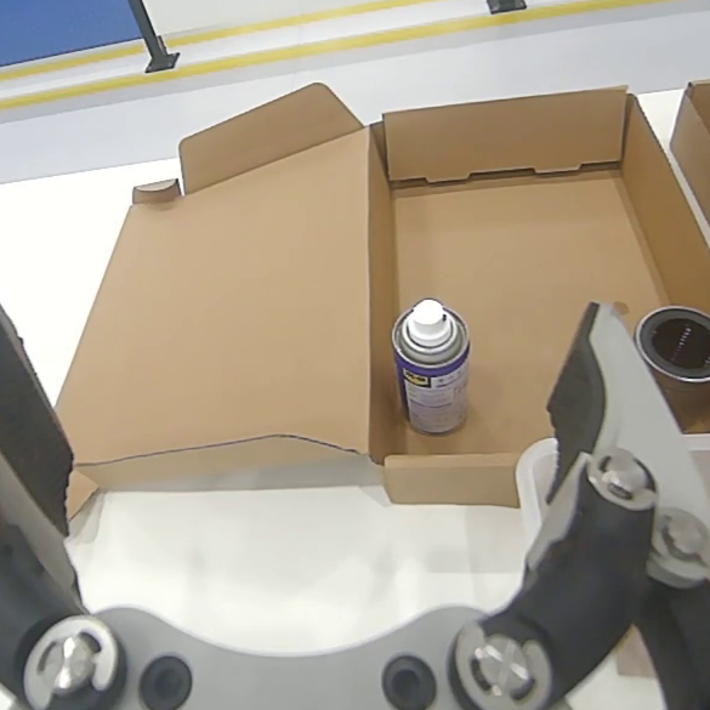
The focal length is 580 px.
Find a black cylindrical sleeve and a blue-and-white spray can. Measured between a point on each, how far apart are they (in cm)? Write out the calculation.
Black cylindrical sleeve: pixel (686, 351), depth ≈ 33.1 cm
Blue-and-white spray can: pixel (432, 365), depth ≈ 32.5 cm
Offset across the image ≈ 15.1 cm
Depth offset = 33.1 - 32.5 = 0.6 cm
Straight-line distance = sqrt(offset across the image^2 + depth offset^2) = sqrt(15.1^2 + 0.6^2) = 15.1 cm
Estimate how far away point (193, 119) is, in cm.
215.5
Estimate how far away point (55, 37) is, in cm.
256.2
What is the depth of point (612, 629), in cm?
6.8
